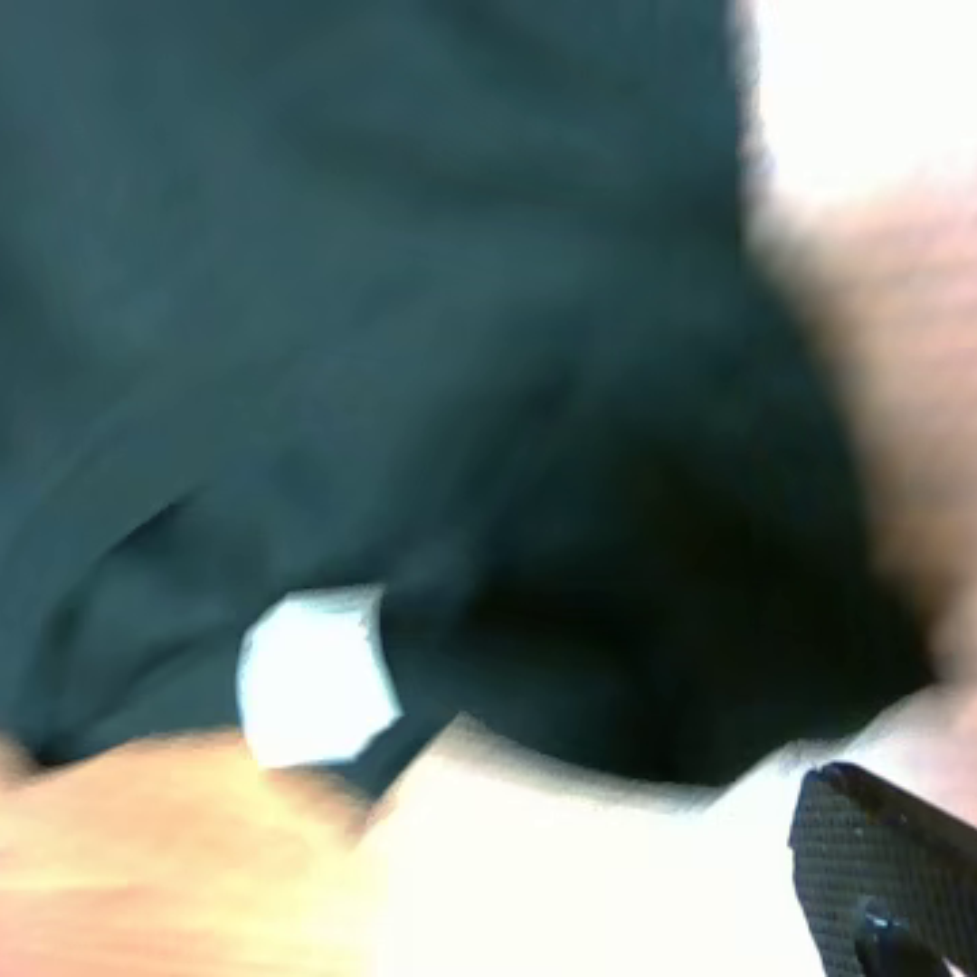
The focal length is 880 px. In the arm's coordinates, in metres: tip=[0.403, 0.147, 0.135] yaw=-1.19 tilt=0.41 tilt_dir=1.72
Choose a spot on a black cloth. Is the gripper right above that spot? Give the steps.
Black cloth: at (343, 329)
Spot straight below the gripper: (604, 462)
Offset right in the picture ≈ -0.070 m
Offset up in the picture ≈ 0.026 m
Picture right, in the arm's axes = (cos(yaw), sin(yaw)) = (cos(-1.19), sin(-1.19)) = (0.372, -0.928)
Picture up, in the arm's axes = (-sin(yaw), cos(yaw)) = (0.928, 0.372)
Move = offset right × picture right + offset up × picture up = -0.070 × (0.372, -0.928) + 0.026 × (0.928, 0.372) = (-0.002, 0.075) m
Goal = tip + move = (0.403, 0.147) + (-0.002, 0.075) = (0.401, 0.222) m
Distance to move = √((-0.002)² + 0.075²) = 0.075 m
Lined up (within 0.02 m)? 0.075 ≥ 0.02, so no
